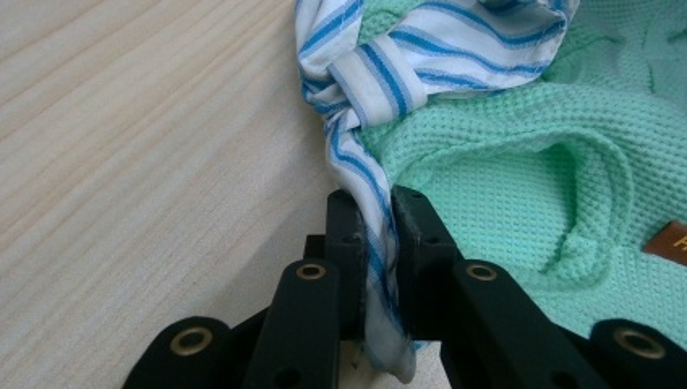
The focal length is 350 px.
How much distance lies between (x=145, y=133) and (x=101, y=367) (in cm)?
7.1

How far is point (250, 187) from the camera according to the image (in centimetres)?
11.6

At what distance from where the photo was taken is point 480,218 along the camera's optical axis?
9.9cm

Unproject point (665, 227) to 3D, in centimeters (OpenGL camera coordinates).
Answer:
(8.8, -0.9, -9.6)

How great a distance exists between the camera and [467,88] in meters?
0.095

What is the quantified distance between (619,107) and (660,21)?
0.326 ft

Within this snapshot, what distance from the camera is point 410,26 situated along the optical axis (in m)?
0.096

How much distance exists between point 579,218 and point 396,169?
57mm

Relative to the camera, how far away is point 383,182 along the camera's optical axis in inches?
3.44

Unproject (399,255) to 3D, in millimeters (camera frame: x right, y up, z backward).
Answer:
(13, -14, -81)

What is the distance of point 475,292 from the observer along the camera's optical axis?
0.062m

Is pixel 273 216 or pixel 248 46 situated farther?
pixel 248 46

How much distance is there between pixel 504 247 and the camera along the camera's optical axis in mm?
98

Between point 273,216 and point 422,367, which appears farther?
point 273,216

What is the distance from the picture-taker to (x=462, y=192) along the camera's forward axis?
10.1 centimetres

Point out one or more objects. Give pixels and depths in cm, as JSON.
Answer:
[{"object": "blue-and-white striped collar", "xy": [381, 243], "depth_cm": 8.2}]

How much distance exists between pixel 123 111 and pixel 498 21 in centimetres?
12.3
